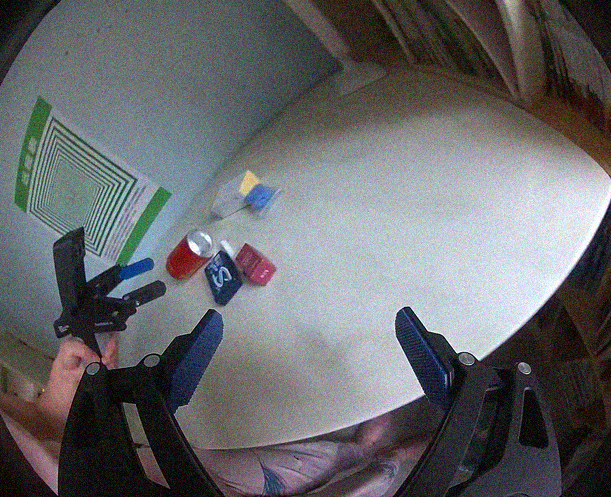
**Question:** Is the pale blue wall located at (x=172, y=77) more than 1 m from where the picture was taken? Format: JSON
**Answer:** {"value": false}

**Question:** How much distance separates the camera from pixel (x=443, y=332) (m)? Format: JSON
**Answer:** {"value_m": 0.157}

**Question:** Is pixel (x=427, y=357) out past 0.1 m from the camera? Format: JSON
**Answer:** {"value": false}

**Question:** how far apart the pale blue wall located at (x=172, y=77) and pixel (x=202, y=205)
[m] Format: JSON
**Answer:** {"value_m": 0.391}

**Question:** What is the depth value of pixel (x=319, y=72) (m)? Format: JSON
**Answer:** {"value_m": 0.524}

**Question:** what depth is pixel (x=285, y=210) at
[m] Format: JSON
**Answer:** {"value_m": 0.351}

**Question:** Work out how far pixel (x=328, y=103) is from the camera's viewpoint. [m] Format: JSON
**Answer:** {"value_m": 0.442}

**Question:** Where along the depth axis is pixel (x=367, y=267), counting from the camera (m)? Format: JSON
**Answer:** {"value_m": 0.227}

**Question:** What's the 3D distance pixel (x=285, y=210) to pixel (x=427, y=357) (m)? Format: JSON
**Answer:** {"value_m": 0.305}

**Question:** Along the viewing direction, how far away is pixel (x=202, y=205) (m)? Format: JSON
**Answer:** {"value_m": 0.606}

